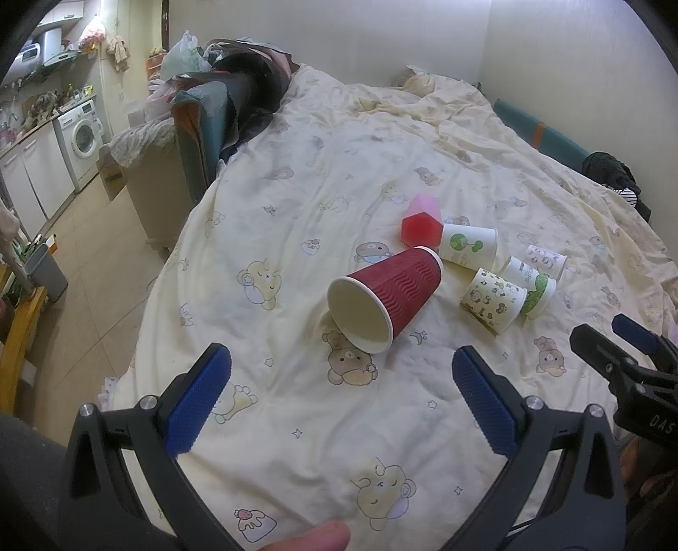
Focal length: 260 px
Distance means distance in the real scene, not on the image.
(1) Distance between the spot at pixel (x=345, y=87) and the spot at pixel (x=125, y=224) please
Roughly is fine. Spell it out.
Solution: one hundred thirty-six centimetres
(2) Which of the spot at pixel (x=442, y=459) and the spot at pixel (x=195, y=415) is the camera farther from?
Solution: the spot at pixel (x=442, y=459)
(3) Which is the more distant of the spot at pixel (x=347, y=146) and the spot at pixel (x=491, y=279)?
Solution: the spot at pixel (x=347, y=146)
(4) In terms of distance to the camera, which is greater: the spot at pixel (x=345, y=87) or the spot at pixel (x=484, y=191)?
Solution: the spot at pixel (x=345, y=87)
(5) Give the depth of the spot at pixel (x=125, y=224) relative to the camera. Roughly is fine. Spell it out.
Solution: one hundred six centimetres
